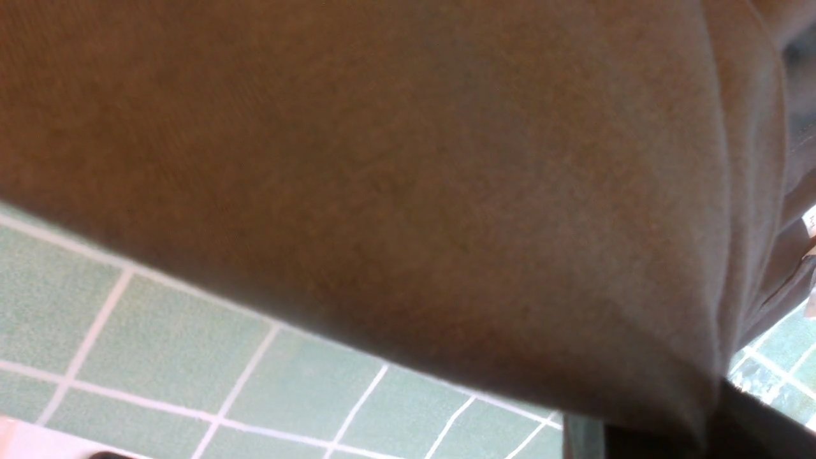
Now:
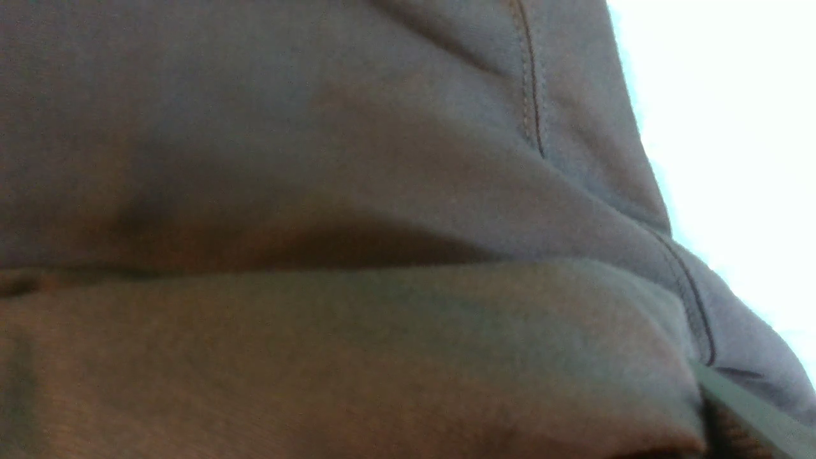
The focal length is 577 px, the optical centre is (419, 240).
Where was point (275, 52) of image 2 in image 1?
out of view
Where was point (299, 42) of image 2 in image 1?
out of view
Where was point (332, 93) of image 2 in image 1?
out of view
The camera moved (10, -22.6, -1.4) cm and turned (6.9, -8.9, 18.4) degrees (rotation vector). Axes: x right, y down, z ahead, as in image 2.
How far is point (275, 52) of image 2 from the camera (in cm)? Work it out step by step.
Match in image 1: out of view, so can't triangulate
Estimated depth ~ 14.0 cm
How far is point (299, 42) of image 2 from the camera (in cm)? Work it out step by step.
Match in image 1: out of view, so can't triangulate
Estimated depth ~ 14.2 cm
